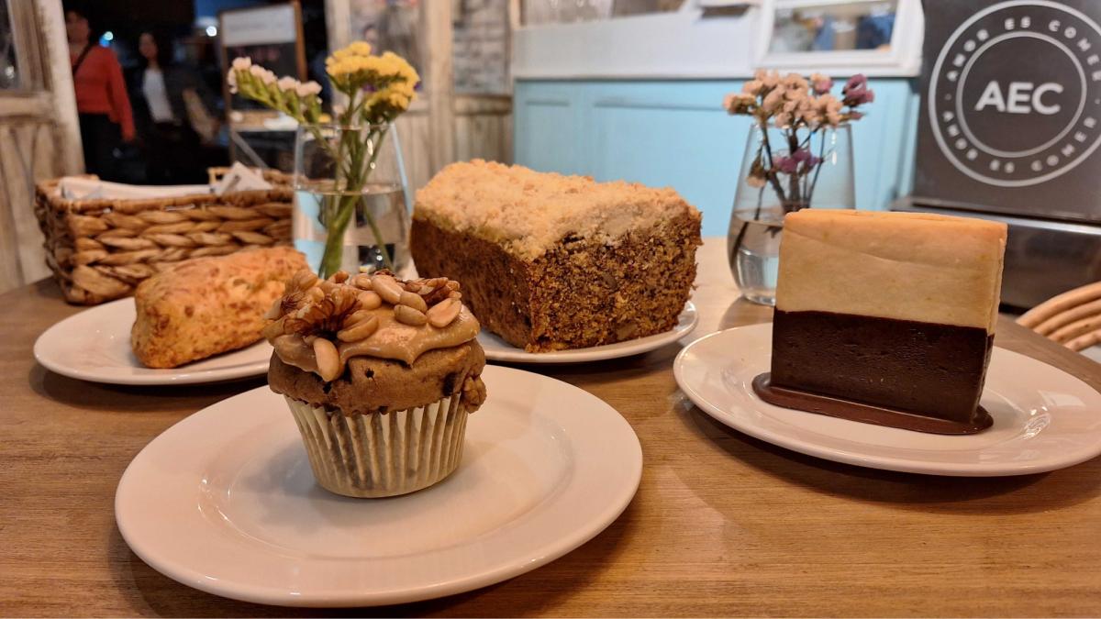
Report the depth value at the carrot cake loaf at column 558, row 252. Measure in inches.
Roughly 18.4 in from the viewpoint.
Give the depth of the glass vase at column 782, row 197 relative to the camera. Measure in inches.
Depth: 22.6 in.
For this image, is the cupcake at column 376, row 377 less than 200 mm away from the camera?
no
